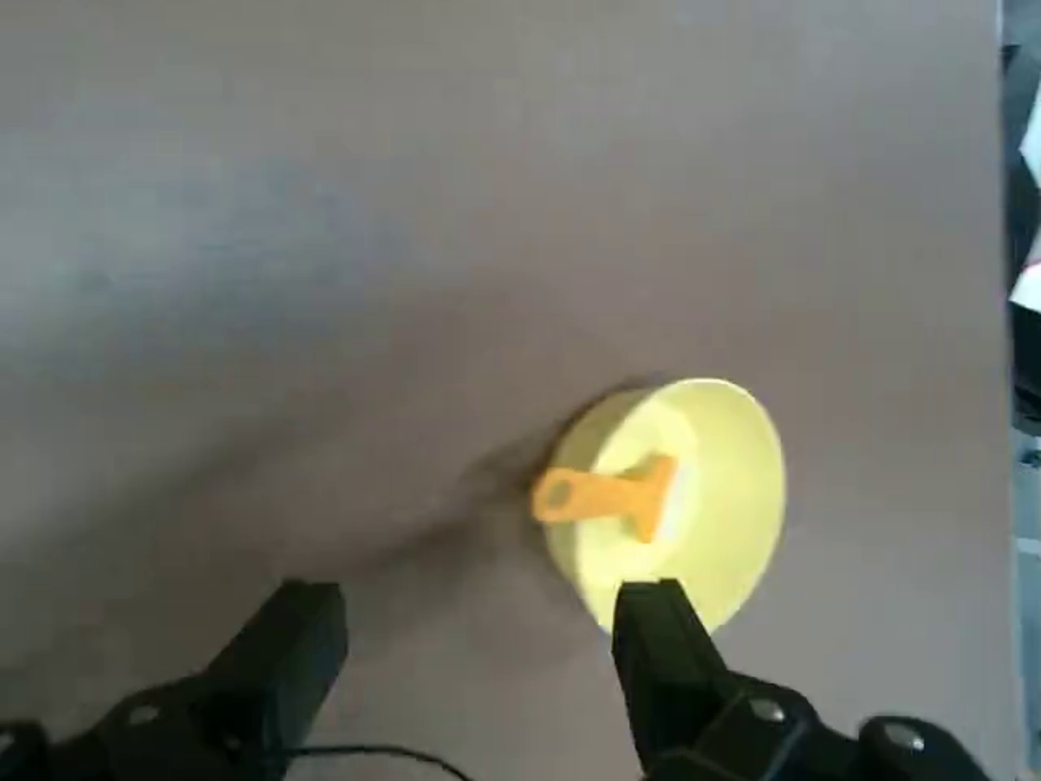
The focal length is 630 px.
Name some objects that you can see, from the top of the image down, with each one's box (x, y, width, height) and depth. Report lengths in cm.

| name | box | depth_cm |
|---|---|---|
| yellow bowl | [545, 379, 241, 252] | 30.7 |
| orange brush | [534, 454, 144, 89] | 24.2 |

